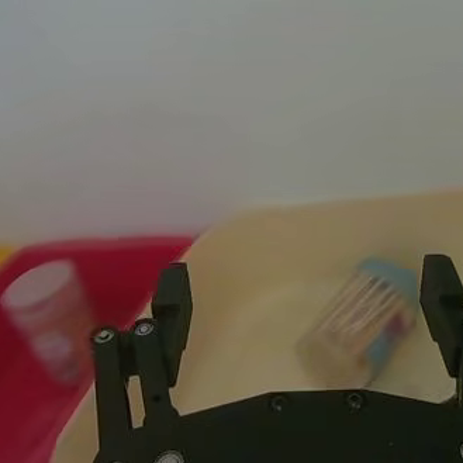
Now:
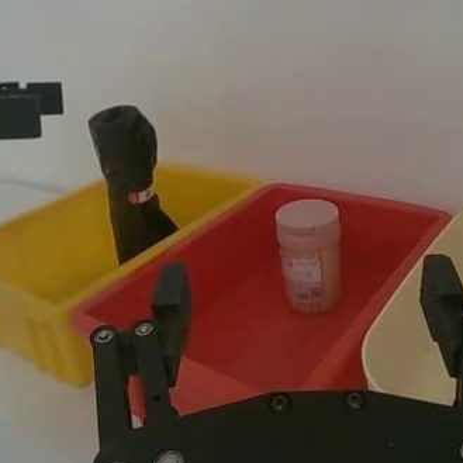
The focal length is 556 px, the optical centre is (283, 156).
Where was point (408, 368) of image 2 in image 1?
hidden
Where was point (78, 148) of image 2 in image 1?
out of view
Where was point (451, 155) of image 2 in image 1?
[186, 177]
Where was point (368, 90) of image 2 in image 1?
[86, 129]
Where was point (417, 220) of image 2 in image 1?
[165, 254]
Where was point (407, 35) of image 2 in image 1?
[102, 66]
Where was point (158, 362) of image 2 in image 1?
on the gripper
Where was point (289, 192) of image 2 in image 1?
[38, 254]
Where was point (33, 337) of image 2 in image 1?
out of view
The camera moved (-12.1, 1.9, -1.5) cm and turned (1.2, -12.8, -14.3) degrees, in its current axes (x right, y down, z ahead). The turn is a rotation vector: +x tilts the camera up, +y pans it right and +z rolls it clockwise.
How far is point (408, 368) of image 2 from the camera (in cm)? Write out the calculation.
In image 1: hidden, so can't triangulate
Depth ≈ 35.1 cm
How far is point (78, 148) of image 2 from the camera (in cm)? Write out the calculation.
In image 1: out of view, so can't triangulate
Depth ≈ 71.9 cm
